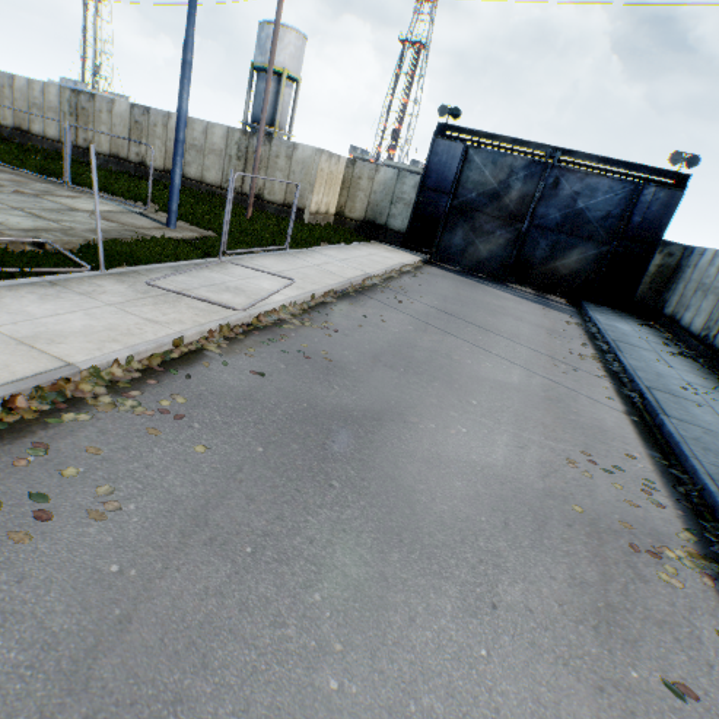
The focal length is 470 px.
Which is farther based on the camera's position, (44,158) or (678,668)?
(44,158)

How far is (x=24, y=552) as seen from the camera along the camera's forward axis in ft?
10.4

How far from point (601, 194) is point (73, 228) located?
69.0 feet

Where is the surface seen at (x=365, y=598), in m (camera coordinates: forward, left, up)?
(3.58, -0.04, -1.84)

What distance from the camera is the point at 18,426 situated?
4346mm

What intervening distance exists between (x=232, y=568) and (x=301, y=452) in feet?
5.87

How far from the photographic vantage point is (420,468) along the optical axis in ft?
18.1

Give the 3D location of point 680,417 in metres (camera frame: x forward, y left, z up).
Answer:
(9.25, -6.15, -1.13)

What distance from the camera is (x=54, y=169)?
1907cm

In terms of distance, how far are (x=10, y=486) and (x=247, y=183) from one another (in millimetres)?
22089

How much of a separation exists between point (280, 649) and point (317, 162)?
21853 mm

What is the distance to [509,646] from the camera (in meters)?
3.53

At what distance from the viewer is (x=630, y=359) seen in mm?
13067

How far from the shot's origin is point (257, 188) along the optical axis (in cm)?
2314

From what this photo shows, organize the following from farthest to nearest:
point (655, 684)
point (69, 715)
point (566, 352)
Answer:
point (566, 352) > point (655, 684) > point (69, 715)

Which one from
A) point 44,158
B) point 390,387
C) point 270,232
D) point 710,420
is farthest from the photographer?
point 44,158

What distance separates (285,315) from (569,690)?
774cm

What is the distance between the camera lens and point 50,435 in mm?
4351

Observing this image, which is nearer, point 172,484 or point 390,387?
point 172,484

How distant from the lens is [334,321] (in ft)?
33.3

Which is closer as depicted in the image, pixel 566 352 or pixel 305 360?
pixel 305 360

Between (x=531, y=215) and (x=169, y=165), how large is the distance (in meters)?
18.6

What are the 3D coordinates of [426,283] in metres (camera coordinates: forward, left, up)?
(17.57, -2.46, 2.83)
